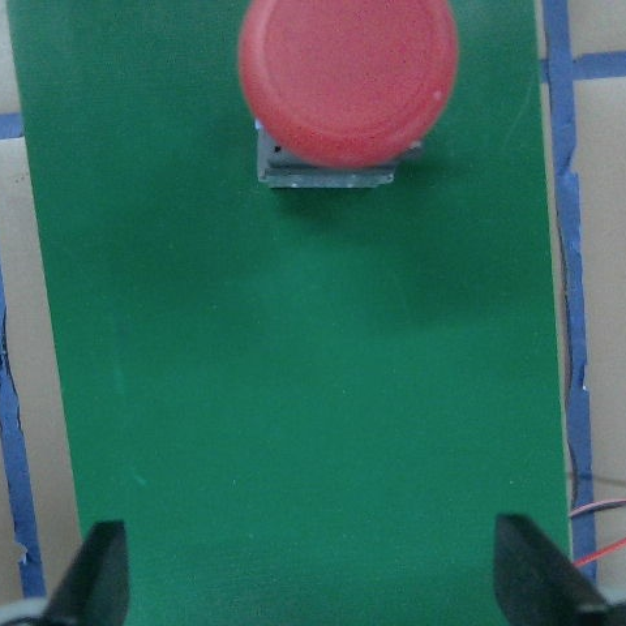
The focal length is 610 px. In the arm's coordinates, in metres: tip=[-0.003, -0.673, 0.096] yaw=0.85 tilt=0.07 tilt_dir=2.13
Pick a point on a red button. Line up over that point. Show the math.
Red button: at (347, 78)
Going straight down, the gripper lands at: (299, 499)
Error right in the picture ≈ 0.007 m
Error up in the picture ≈ 0.106 m
Picture right, in the arm's axes = (cos(yaw), sin(yaw)) = (cos(0.85), sin(0.85)) = (0.660, 0.751)
Picture up, in the arm's axes = (-sin(yaw), cos(yaw)) = (-0.751, 0.660)
Move = error right · picture right + error up · picture up = 0.007 · (0.660, 0.751) + 0.106 · (-0.751, 0.660) = (-0.075, 0.075) m
Goal = tip + move = (-0.003, -0.673) + (-0.075, 0.075) = (-0.078, -0.598) m
Distance to move = √((-0.075)² + 0.075²) = 0.106 m
Lined up already (within 0.02 m)? 0.106 ≥ 0.02, so no
